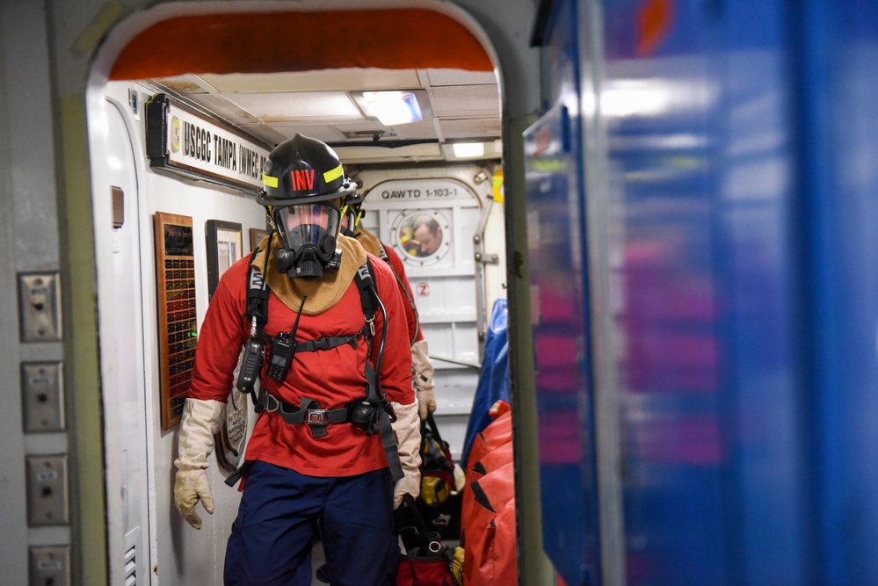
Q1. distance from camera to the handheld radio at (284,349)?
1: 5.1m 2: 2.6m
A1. 2: 2.6m

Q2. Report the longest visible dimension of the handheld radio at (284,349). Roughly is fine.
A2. 0.2m

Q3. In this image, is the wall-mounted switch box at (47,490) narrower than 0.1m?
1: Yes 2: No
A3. 1: Yes

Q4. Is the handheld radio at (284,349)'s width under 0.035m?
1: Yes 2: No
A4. 2: No

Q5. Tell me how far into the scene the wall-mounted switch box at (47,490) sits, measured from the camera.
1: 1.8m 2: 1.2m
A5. 1: 1.8m

